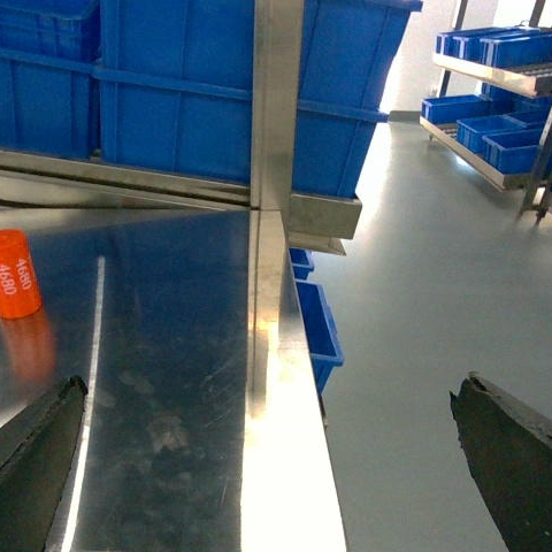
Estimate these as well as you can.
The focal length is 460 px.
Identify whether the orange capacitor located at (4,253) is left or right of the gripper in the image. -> Left
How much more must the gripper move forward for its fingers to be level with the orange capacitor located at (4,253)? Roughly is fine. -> 0.32 meters
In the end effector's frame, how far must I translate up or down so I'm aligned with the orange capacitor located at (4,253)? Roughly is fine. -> 0.13 meters down
